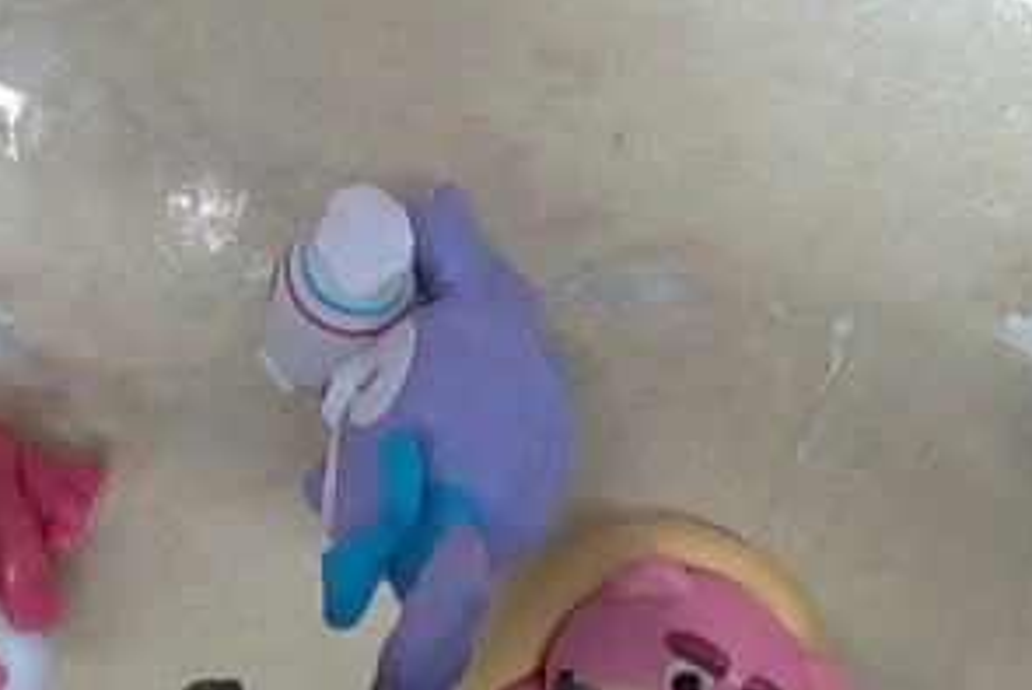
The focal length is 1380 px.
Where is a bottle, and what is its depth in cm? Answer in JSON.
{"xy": [344, 288], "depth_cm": 16.3}
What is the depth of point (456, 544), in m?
0.141
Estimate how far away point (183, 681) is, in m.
0.231
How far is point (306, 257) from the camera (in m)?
0.166
